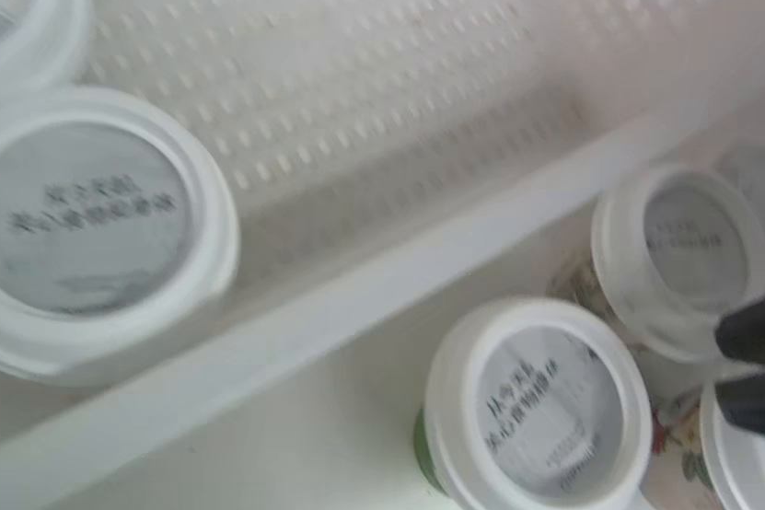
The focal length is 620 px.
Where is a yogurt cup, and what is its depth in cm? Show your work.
Location: (530, 435)
Endpoints: (426, 393), (648, 449)
Apparent span = √((648 - 426)² + (449 - 393)²) = 229 px
Actual span ≈ 6.9 cm
Depth = focal length · actual span / apparent span = 620 · 6.9 / 229 = 18.7 cm
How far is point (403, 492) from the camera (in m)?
0.238
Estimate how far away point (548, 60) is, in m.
0.336
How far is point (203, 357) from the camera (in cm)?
13.5
